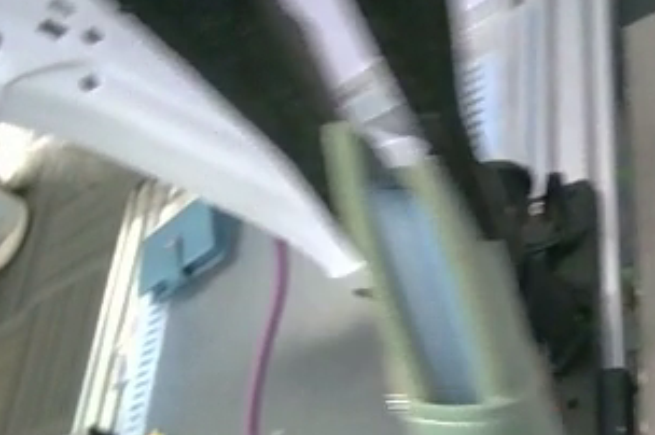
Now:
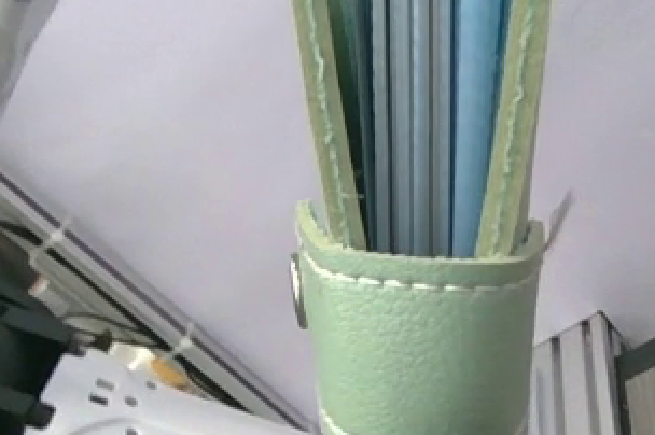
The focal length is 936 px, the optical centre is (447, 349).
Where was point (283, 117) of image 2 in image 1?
out of view
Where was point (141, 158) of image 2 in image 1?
out of view
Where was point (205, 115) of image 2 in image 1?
out of view
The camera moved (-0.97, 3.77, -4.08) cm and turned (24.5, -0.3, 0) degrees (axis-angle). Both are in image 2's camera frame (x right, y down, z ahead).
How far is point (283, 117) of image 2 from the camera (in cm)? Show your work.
In image 1: out of view, so can't triangulate
Depth by eye ≈ 67.5 cm
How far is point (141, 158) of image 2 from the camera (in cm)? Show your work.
In image 1: out of view, so can't triangulate
Depth by eye ≈ 70.1 cm
